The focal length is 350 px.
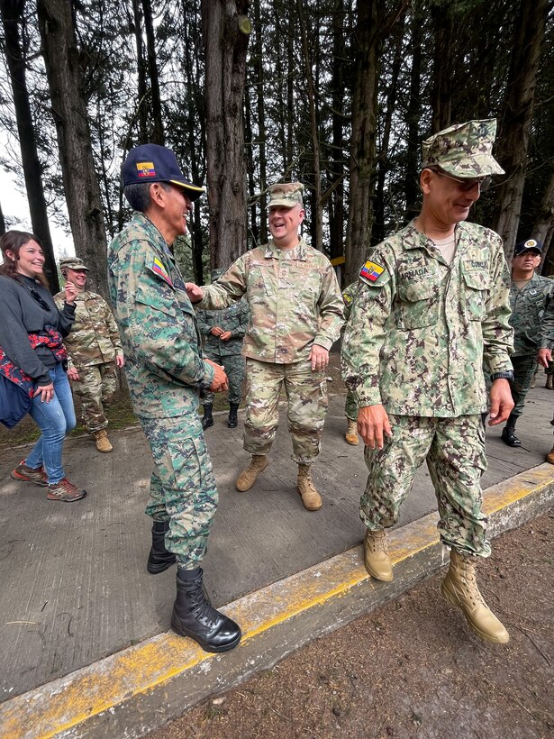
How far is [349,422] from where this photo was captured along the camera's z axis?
4137 millimetres

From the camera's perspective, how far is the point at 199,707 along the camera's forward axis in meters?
1.53

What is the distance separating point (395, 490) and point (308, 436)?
3.23 ft

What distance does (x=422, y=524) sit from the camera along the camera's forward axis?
2.43 meters

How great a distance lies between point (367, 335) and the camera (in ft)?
5.80

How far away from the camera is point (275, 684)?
5.28 feet

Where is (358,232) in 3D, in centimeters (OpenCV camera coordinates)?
(176, -296, 756)

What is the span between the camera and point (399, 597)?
2082 millimetres

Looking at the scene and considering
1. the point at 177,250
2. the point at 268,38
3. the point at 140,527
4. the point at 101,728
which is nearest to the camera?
the point at 101,728

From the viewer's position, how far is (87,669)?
1537 millimetres

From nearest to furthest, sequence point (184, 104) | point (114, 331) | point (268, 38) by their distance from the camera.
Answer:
point (114, 331) → point (268, 38) → point (184, 104)

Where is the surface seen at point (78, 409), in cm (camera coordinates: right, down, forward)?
(-302, 61, 536)

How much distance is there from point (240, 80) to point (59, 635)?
19.5ft

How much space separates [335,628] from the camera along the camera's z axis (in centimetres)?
186

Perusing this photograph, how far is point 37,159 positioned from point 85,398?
858 cm

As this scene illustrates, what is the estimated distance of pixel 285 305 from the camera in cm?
269

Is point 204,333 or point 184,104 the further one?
point 184,104

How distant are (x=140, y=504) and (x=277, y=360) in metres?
1.58

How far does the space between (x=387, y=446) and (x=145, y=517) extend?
73.5 inches

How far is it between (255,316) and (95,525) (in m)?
1.93

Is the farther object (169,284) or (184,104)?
(184,104)

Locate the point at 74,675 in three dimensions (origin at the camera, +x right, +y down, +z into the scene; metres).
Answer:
(-0.87, 1.32, 1.51)

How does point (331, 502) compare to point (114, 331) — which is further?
point (114, 331)
